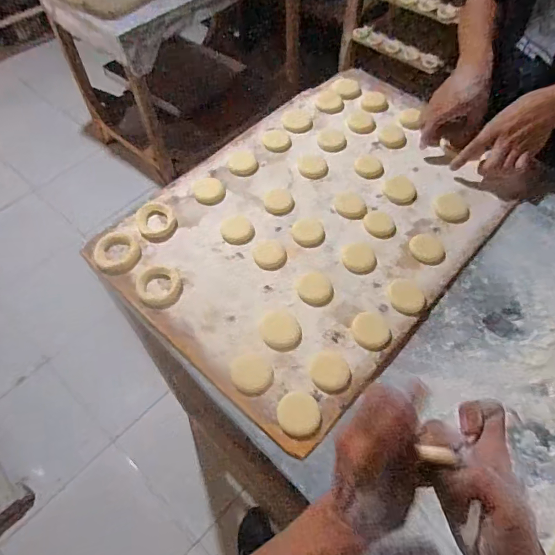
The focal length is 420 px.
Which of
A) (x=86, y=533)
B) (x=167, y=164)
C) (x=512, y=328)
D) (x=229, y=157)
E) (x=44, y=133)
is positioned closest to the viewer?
(x=512, y=328)

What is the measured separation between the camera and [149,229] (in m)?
0.63

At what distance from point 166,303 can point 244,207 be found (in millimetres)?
193

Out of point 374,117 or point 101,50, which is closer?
point 374,117

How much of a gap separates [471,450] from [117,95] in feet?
7.04

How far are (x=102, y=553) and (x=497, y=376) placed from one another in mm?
1315

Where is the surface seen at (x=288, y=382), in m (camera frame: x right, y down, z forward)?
(0.013, 0.125, 0.500)

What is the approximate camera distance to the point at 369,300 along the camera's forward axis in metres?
0.56

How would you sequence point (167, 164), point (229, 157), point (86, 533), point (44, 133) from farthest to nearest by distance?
1. point (44, 133)
2. point (167, 164)
3. point (86, 533)
4. point (229, 157)

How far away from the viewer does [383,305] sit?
0.55 metres

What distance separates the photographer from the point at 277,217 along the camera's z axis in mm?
638

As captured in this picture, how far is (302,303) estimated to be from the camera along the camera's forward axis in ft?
1.83

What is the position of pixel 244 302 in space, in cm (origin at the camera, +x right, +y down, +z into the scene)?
(-4.4, 3.4, 56.3)

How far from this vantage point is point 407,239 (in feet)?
2.02

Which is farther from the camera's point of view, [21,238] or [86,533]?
[21,238]

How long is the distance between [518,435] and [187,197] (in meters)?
0.55

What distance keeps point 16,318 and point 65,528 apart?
849mm

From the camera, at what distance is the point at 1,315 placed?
1.70m

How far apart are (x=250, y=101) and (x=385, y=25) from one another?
69.5 centimetres

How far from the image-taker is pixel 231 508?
4.185 ft

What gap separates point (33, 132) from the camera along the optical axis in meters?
1.94

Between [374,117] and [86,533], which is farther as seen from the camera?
[86,533]

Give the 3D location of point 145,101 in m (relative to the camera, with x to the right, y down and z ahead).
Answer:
(-0.500, -0.667, 1.591)
